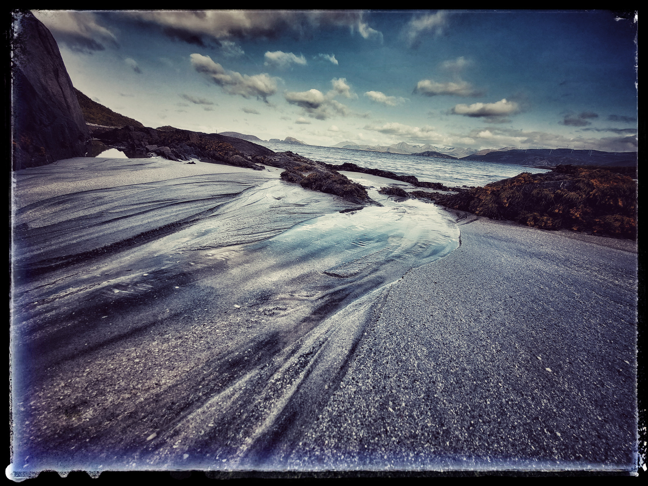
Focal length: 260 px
From the look of it, the seaweed-covered rock at (x=559, y=200) is 441cm from the camera.
